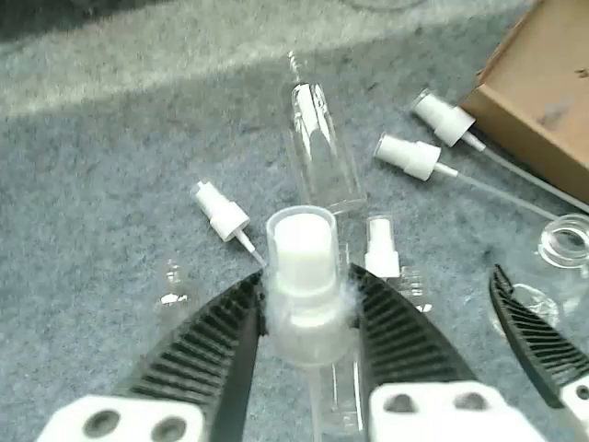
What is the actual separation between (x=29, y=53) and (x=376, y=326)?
1.064 ft

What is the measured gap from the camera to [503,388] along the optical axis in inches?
10.87

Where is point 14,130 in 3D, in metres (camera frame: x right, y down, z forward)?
(-0.199, -0.063, 0.295)

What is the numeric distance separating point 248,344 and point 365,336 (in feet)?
0.103

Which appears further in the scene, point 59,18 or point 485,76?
point 59,18

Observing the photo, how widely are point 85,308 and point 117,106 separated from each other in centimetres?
14.2

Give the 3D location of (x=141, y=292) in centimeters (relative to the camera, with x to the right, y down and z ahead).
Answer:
(-10.4, 4.9, 28.3)

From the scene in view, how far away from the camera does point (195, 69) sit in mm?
300

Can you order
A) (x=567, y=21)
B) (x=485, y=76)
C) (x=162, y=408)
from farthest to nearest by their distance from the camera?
(x=567, y=21)
(x=485, y=76)
(x=162, y=408)

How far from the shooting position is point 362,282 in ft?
0.406

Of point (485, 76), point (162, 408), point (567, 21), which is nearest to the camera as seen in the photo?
point (162, 408)

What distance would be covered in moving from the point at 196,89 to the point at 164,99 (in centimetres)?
2.4

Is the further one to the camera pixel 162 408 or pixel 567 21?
pixel 567 21

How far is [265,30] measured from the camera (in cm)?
30.3

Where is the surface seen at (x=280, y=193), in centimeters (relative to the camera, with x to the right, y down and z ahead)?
(-1.0, -1.8, 29.1)

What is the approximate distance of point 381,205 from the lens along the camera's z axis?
0.953ft

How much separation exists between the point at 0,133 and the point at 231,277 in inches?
7.63

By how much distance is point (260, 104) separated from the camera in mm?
298

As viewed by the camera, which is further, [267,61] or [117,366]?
[267,61]

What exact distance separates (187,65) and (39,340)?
0.214 metres

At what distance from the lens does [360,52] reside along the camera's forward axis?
30.2 centimetres

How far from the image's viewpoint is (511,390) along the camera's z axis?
276 mm

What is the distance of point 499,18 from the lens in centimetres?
30.4
